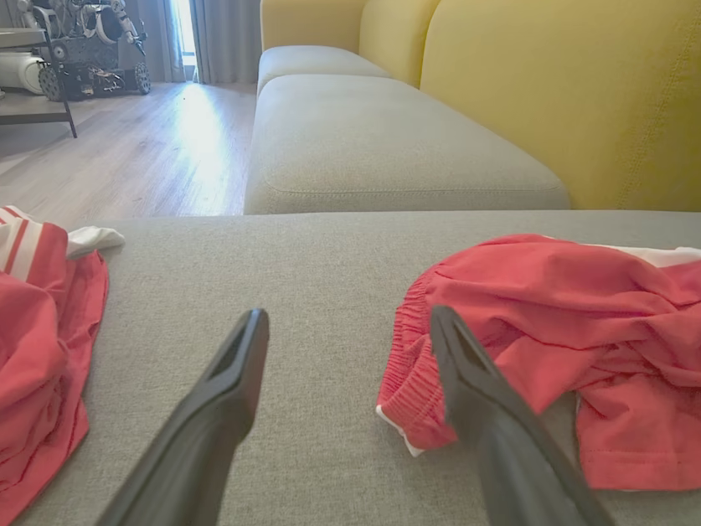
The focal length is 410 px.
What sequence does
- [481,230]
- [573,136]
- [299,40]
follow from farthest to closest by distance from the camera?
[299,40] → [573,136] → [481,230]

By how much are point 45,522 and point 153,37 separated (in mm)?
3912

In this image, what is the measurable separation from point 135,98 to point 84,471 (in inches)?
126.31

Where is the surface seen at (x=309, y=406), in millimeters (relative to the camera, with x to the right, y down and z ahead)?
(-24, 84, 234)

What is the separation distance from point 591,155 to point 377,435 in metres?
0.72

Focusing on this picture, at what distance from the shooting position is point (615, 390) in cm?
21.7

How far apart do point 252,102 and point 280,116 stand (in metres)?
2.14

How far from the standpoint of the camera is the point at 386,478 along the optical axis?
0.661 ft

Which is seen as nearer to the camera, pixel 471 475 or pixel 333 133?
pixel 471 475

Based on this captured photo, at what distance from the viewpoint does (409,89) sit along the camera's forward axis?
4.496 feet

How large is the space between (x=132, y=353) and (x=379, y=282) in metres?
0.19

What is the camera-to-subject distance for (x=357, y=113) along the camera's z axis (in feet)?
3.15

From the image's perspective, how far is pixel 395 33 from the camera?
1874 millimetres

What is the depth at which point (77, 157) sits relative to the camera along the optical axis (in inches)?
68.50

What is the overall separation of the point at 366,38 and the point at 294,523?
268.0 cm

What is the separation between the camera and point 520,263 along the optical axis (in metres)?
0.24

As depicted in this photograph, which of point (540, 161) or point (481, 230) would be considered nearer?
point (481, 230)

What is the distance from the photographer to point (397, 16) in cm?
185.4

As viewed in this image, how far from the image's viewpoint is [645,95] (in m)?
0.63

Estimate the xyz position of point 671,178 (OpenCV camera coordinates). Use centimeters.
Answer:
(52.8, -13.9, 66.9)

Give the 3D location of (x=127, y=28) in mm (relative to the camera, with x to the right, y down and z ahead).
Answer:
(-1554, -1642, 2861)

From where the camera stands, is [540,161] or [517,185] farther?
[540,161]

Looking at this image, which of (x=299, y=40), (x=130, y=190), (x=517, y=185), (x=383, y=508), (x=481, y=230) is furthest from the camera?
(x=299, y=40)
